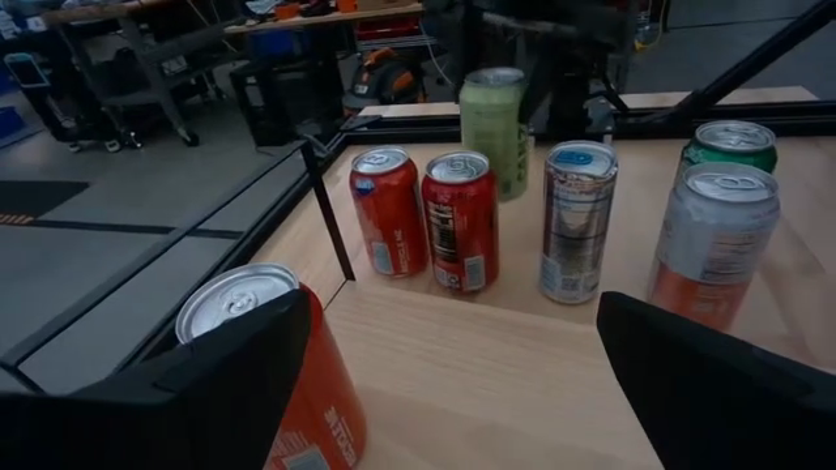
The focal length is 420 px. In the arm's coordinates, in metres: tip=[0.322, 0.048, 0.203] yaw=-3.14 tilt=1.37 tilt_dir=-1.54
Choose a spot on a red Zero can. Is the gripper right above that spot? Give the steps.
Red Zero can: pixel (460, 182)
Spot straight below the gripper: below the image
Gap right in the image ~ 0.010 m
Gap up in the image ~ 0.229 m
Image right, in the arm's axes = (cos(yaw), sin(yaw)) = (cos(-3.14), sin(-3.14)) = (-1.000, -0.002)
Image up, in the arm's axes = (-sin(yaw), cos(yaw)) = (0.002, -1.000)
Move = gap right * image right + gap up * image up = 0.010 * (-1.000, -0.002) + 0.229 * (0.002, -1.000) = (-0.010, -0.229) m
Goal = tip + move = (0.322, 0.048) + (-0.010, -0.229) = (0.312, -0.181) m
Length of the move = sqrt((-0.010)**2 + (-0.229)**2) = 0.229 m
Lined up (within 0.02 m)? 0.229 >= 0.02, so no
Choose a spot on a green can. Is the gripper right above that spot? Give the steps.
Green can: pixel (729, 141)
Spot straight below the gripper: below the image
Gap right in the image ~ 0.217 m
Gap up in the image ~ 0.230 m
Image right, in the arm's axes = (cos(yaw), sin(yaw)) = (cos(-3.14), sin(-3.14)) = (-1.000, -0.002)
Image up, in the arm's axes = (-sin(yaw), cos(yaw)) = (0.002, -1.000)
Move = gap right * image right + gap up * image up = 0.217 * (-1.000, -0.002) + 0.230 * (0.002, -1.000) = (-0.217, -0.230) m
Goal = tip + move = (0.322, 0.048) + (-0.217, -0.230) = (0.105, -0.182) m
Length of the move = sqrt((-0.217)**2 + (-0.230)**2) = 0.316 m
Lined up (within 0.02 m)? 0.316 >= 0.02, so no
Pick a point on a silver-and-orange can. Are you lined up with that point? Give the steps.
Silver-and-orange can: pixel (724, 206)
Spot straight below the gripper: below the image
Gap right in the image ~ 0.177 m
Gap up in the image ~ 0.161 m
Image right, in the arm's axes = (cos(yaw), sin(yaw)) = (cos(-3.14), sin(-3.14)) = (-1.000, -0.002)
Image up, in the arm's axes = (-sin(yaw), cos(yaw)) = (0.002, -1.000)
Move = gap right * image right + gap up * image up = 0.177 * (-1.000, -0.002) + 0.161 * (0.002, -1.000) = (-0.177, -0.161) m
Goal = tip + move = (0.322, 0.048) + (-0.177, -0.161) = (0.145, -0.113) m
Length of the move = sqrt((-0.177)**2 + (-0.161)**2) = 0.239 m
Lined up (within 0.02 m)? 0.239 >= 0.02, so no
